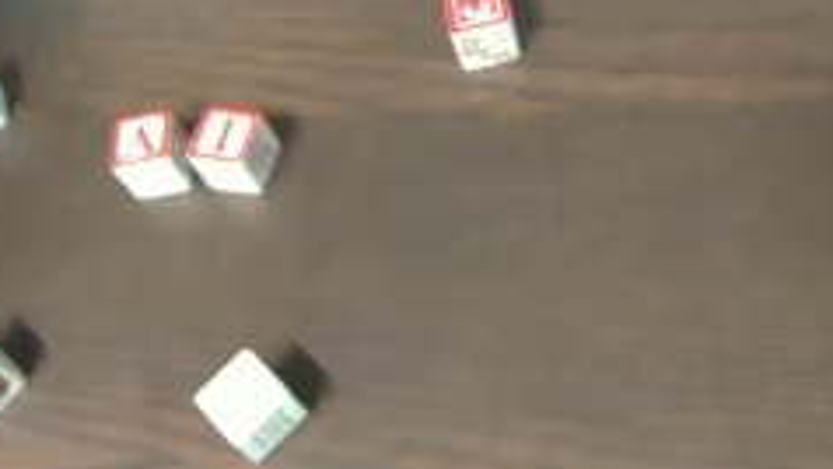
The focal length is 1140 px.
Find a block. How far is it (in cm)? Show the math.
Pixel: (246, 397)
Edge pixels: (217, 373), (282, 437)
Span in the image = √((282 − 217)² + (437 − 373)²) = 91 px
Real span ≈ 3.8 cm
Depth = focal length × real span ÷ span in the image = 1140 × 3.8 ÷ 91 = 47.6 cm
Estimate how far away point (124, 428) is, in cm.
51.3
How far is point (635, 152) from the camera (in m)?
0.523
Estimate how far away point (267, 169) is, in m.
0.562
